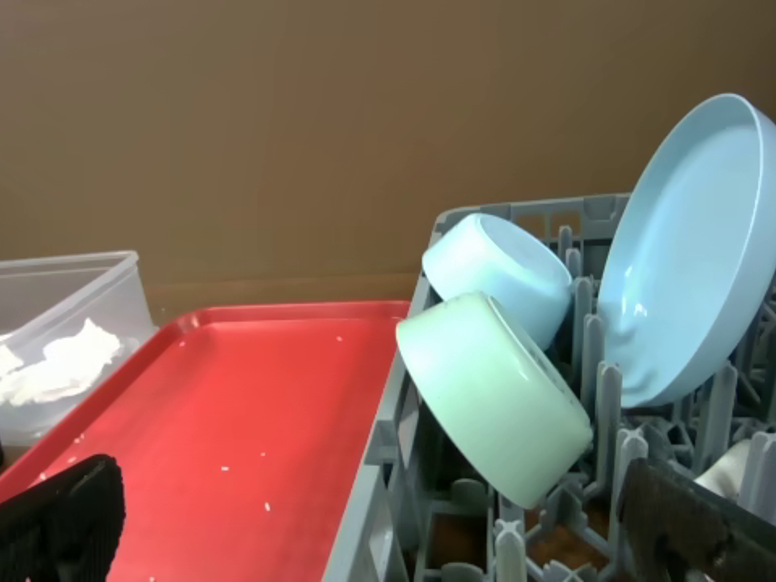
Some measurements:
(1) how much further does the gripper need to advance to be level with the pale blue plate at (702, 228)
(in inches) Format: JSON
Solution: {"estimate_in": 9.5}
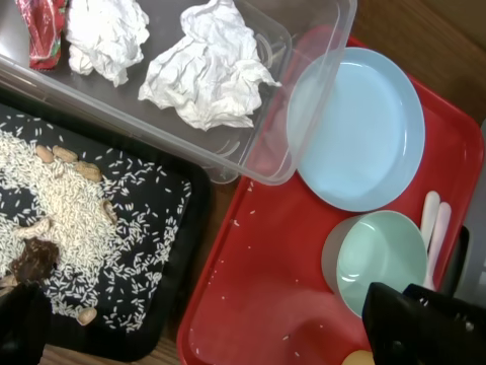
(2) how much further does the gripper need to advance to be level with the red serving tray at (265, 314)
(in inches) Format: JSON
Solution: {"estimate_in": 7.5}
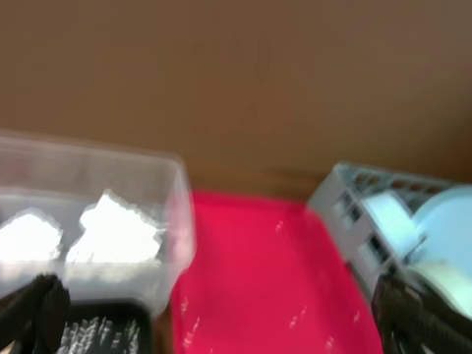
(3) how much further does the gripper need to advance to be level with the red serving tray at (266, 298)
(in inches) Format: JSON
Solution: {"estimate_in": 10.3}
